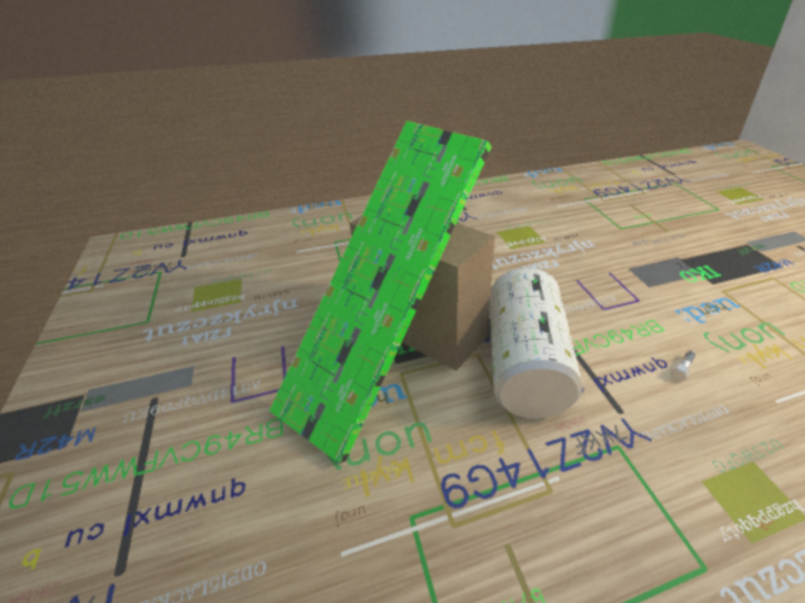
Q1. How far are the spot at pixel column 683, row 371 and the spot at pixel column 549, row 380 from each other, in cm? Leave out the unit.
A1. 13.8

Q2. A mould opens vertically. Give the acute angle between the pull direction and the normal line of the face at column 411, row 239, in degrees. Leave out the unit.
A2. 44

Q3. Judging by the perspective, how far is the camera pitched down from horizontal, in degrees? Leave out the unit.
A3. 40

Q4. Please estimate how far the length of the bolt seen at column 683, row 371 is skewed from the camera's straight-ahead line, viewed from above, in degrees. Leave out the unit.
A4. 47

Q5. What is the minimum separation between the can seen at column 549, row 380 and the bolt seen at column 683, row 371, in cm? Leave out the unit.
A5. 9.4

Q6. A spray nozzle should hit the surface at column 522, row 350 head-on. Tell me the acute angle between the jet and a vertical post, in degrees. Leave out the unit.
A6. 24

